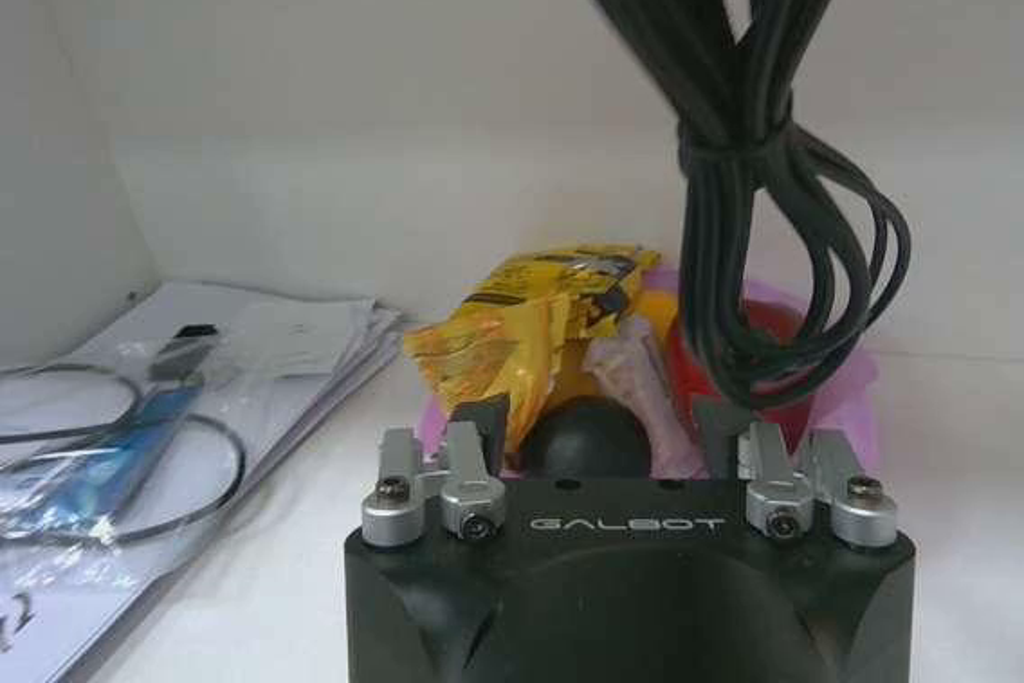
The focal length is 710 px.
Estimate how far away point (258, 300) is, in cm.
54.2
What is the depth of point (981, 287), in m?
0.402
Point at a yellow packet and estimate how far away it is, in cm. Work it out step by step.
Location: (599, 276)
Endpoints: (477, 286), (638, 293)
Size in pixels = √((638 − 477)² + (293 − 286)²) = 161 px
Actual size ≈ 8.8 cm
Distance from the camera = focal length × actual size / size in pixels = 710 × 8.8 / 161 = 38.8 cm
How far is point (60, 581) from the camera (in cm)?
32.3
